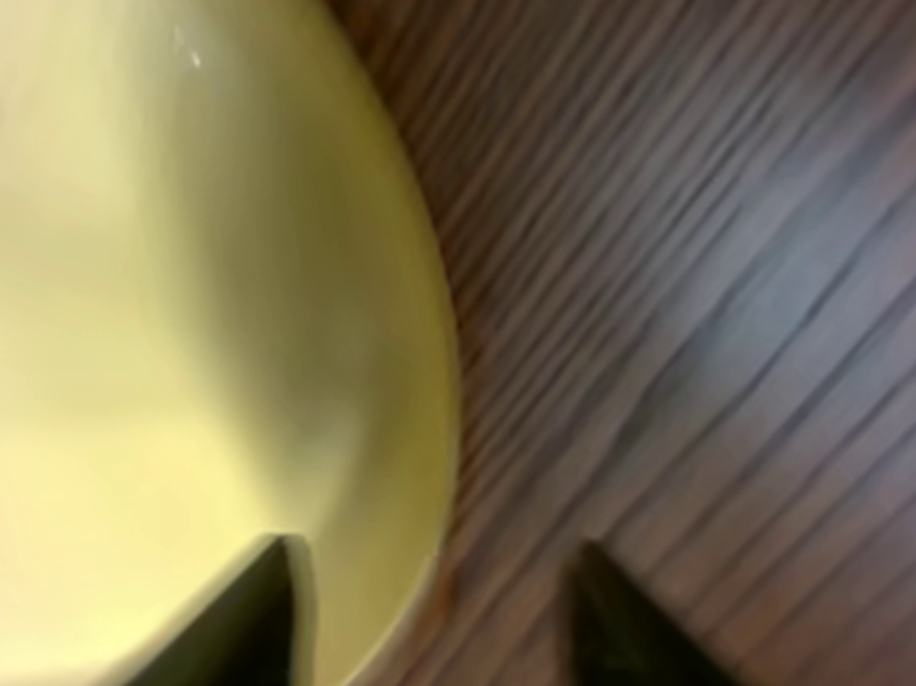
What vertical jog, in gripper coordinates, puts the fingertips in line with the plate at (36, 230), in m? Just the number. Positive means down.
-0.03
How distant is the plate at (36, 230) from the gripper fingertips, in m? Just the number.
0.07
